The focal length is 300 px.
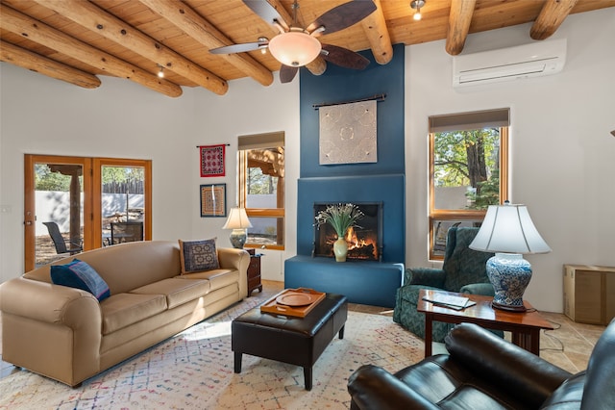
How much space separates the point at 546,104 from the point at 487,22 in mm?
1178

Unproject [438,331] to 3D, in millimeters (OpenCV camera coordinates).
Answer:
(1154, 1111, 2676)

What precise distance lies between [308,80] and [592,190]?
12.5 ft

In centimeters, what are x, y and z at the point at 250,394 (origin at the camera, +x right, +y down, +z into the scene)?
(-38, 125, 202)

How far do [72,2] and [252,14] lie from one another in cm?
169

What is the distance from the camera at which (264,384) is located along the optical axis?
83.8 inches

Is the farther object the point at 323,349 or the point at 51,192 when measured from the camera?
the point at 51,192

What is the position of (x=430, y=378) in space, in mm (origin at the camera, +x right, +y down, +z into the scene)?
(566, 794, 1394)

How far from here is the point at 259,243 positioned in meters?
5.19

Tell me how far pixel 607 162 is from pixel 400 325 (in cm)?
292

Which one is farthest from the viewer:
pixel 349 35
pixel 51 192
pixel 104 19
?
pixel 51 192

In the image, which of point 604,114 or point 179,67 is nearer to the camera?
point 604,114

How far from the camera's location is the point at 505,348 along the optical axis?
4.69ft

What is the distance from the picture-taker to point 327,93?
4.54m

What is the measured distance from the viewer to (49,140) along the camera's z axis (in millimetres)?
4605

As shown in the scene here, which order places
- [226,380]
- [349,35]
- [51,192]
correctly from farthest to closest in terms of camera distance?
1. [51,192]
2. [349,35]
3. [226,380]

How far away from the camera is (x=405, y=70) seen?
4.14m

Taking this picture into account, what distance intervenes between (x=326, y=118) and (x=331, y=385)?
138 inches

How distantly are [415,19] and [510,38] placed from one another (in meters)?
1.37

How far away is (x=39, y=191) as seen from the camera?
4625 mm

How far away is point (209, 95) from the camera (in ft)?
18.0

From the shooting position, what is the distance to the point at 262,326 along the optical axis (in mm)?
2135

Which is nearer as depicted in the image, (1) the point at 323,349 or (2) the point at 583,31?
(1) the point at 323,349
